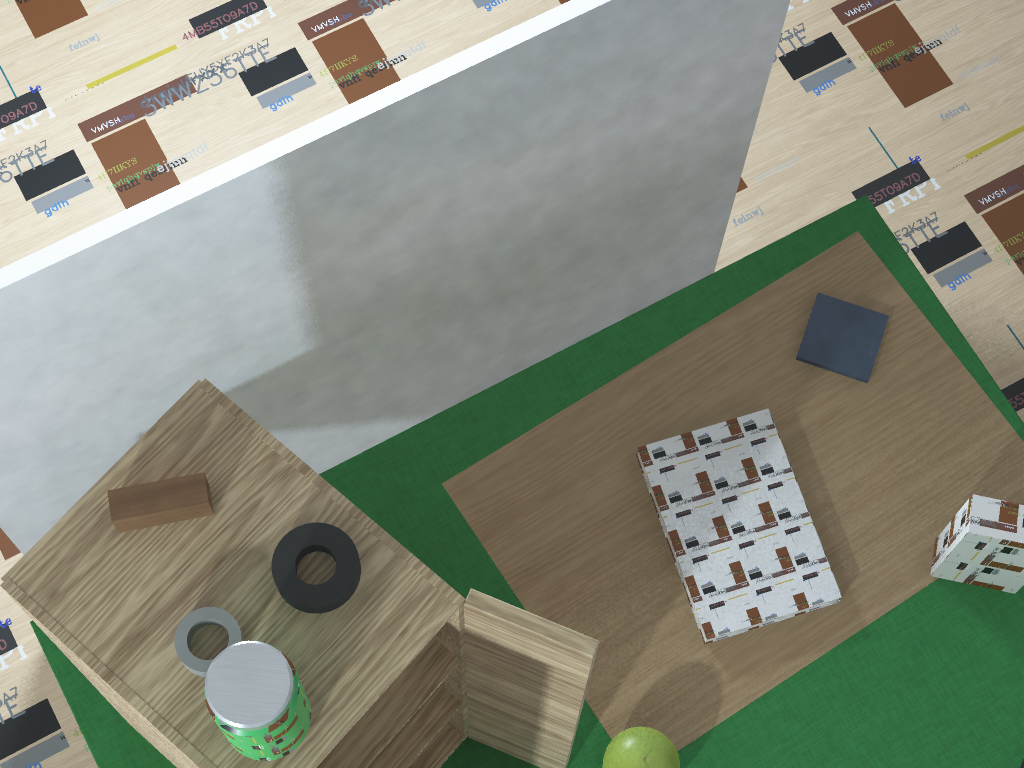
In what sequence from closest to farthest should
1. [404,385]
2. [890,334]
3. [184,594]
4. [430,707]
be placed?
[184,594] → [430,707] → [890,334] → [404,385]

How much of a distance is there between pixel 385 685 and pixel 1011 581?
2.837 feet

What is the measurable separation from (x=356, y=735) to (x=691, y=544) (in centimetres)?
56.4

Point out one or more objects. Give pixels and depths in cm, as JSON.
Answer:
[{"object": "box", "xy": [983, 545], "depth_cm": 191.8}, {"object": "tile", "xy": [842, 337], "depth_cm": 214.1}]

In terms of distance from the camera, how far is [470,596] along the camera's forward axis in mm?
1447

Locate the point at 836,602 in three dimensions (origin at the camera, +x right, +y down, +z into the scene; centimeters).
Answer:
(35.6, 23.9, 203.6)

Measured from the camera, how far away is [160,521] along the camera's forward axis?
4.775 feet

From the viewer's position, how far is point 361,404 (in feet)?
8.569

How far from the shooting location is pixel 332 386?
249.7 cm

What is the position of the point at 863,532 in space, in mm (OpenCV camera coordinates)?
(391, 165, 2066)

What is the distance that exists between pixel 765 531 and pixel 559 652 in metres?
0.628

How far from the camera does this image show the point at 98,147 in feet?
9.833

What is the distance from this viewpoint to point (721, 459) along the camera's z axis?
6.788ft

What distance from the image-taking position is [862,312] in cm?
215.2

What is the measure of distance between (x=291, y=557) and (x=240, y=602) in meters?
0.054

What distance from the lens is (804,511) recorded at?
2049 millimetres

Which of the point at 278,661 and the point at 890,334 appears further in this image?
the point at 890,334

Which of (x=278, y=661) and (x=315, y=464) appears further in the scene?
(x=315, y=464)
